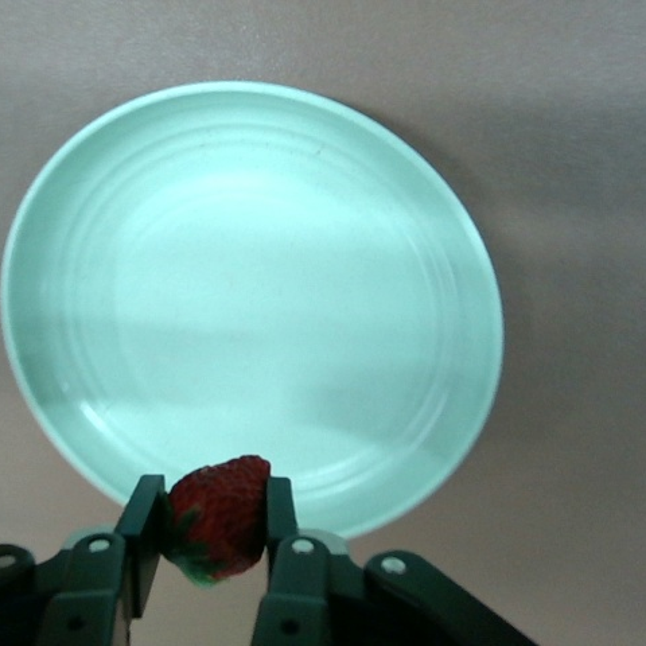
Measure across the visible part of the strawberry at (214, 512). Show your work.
Real size: about 3.1 cm
Endpoints: (210, 583), (217, 465)
Size in pixels = sqrt((217 - 210)^2 + (583 - 465)^2) = 118 px
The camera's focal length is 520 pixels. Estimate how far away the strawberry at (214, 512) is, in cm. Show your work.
Depth = focal length * real size / size in pixels = 520 * 3.1 / 118 = 13.7 cm
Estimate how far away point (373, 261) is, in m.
0.202
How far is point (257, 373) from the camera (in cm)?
23.3
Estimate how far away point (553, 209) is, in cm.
18.9
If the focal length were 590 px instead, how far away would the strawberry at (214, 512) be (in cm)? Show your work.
Depth = focal length * real size / size in pixels = 590 * 3.1 / 118 = 15.5 cm
